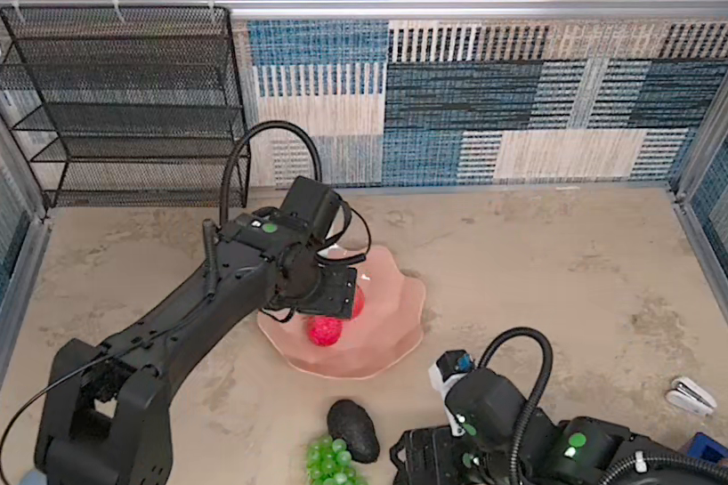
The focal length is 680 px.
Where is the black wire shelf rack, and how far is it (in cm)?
(101, 107), 112.4 cm
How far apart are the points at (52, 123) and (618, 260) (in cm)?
96.3
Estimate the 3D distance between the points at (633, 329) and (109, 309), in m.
0.824
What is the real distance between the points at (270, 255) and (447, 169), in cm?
68.3
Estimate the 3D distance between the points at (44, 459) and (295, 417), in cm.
44.0
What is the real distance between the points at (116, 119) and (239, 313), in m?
0.650
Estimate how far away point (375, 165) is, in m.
1.229
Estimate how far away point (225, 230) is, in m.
0.667
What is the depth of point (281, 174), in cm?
124.5
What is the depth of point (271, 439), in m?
0.934
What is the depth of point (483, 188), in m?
1.266
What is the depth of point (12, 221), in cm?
121.2
